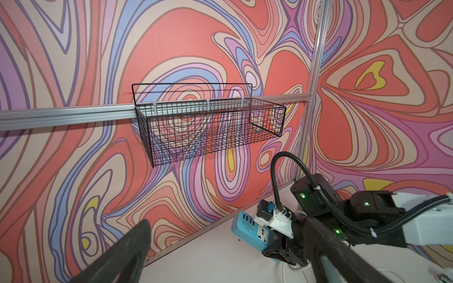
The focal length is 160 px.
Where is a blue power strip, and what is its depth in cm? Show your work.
Pixel: (258, 236)
Edge pixels: (233, 219), (269, 243)
Apparent span = sqrt((269 - 233)^2 + (243 - 219)^2) = 43 px
Real span ≈ 10.6 cm
Distance = focal length * real span / apparent span = 160 * 10.6 / 43 = 39.4 cm
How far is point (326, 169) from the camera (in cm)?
80.9
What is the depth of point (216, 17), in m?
0.48
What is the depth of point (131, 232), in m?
0.08
